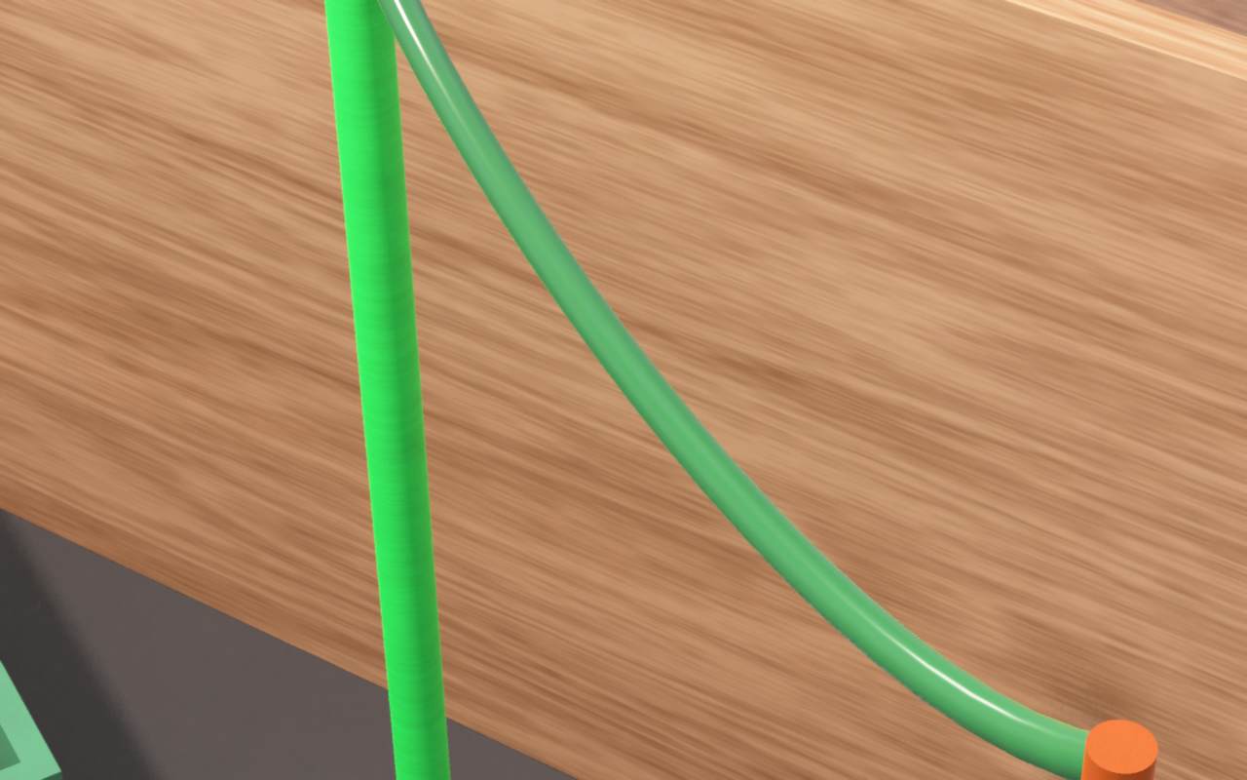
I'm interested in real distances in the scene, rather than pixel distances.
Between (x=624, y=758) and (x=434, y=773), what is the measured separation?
13.40 inches

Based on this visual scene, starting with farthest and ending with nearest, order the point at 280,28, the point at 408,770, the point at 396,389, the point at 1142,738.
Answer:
the point at 280,28 > the point at 408,770 > the point at 396,389 > the point at 1142,738

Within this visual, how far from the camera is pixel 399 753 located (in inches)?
38.58

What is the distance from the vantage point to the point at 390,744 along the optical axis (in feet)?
3.794

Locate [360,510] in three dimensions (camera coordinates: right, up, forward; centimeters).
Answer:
(-10.8, -5.0, 131.6)

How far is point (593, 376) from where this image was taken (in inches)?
46.60

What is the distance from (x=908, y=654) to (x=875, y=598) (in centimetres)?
55.7

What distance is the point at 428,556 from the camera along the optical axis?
92.5cm

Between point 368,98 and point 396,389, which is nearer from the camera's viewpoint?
point 368,98

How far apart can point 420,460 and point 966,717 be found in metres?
0.330

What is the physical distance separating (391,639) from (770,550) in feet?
1.006

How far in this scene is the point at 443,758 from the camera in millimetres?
984

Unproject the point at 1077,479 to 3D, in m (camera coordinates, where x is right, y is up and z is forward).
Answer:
(0.153, -0.030, 1.077)

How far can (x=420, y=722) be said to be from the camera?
96.7cm

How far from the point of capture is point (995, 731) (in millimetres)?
586

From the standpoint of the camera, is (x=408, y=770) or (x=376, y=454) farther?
(x=408, y=770)

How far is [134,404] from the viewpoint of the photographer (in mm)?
1361

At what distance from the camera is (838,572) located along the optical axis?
64.5 cm

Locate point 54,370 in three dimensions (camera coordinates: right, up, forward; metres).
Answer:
(-0.246, 0.008, 1.380)

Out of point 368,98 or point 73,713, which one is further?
point 73,713

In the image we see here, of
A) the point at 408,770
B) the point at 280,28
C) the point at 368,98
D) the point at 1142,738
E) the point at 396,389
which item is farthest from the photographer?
the point at 280,28

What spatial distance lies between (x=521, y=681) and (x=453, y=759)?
17.7 centimetres
